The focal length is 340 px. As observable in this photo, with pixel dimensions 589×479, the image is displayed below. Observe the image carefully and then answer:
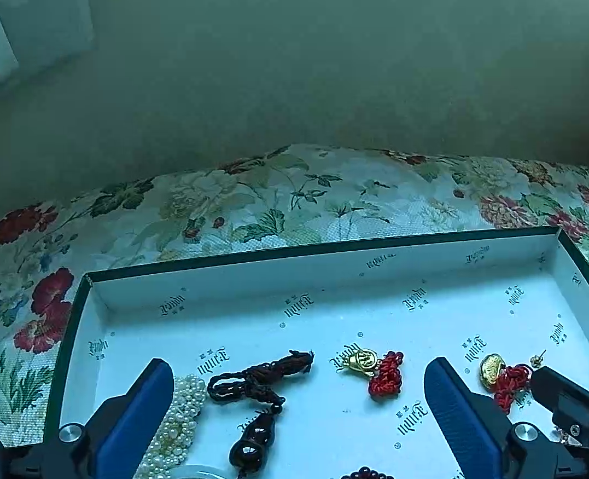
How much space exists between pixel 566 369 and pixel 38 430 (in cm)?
33.4

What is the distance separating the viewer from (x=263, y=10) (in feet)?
0.975

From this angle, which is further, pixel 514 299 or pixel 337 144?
pixel 337 144

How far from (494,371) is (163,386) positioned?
167 millimetres

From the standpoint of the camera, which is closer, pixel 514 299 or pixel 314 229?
pixel 514 299

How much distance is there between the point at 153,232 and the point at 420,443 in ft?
0.832

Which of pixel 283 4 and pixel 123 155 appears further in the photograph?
pixel 123 155

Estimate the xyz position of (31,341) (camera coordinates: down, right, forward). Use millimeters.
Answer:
(67, -190, 179)

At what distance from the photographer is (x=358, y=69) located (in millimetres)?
358

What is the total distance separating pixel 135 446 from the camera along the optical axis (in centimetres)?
7.8

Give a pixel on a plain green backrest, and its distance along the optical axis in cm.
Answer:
(299, 56), 33.9 cm

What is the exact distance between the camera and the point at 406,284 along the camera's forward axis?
20.5 cm

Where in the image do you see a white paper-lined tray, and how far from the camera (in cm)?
[244,280], 19.1 cm

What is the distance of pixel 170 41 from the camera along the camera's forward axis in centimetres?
30.1

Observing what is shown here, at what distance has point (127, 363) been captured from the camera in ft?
0.555

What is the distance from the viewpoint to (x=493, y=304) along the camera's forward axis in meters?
0.192

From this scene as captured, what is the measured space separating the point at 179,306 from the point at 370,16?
353 millimetres

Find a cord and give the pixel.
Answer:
[254, 438]

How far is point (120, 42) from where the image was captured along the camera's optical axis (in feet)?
0.936

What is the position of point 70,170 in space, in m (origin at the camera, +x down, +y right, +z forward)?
(-0.096, -0.290, 0.362)
